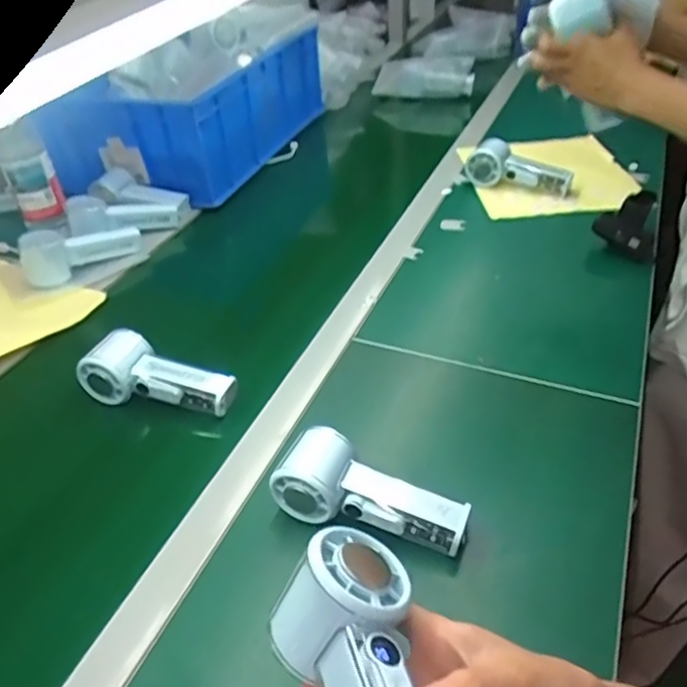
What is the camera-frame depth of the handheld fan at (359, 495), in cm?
50.5
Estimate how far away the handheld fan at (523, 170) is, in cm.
94.2
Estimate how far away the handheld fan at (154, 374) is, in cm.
63.2
